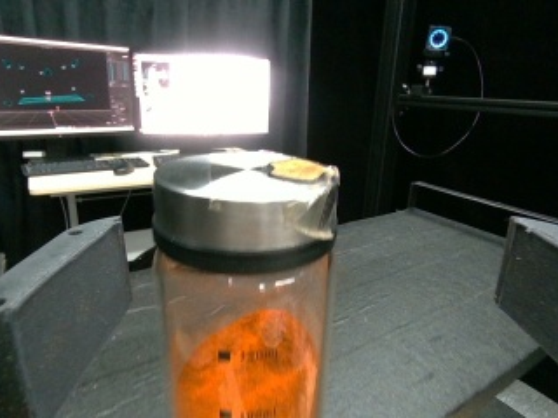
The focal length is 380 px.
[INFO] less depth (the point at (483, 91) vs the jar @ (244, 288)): jar @ (244, 288)
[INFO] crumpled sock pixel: No crumpled sock in view
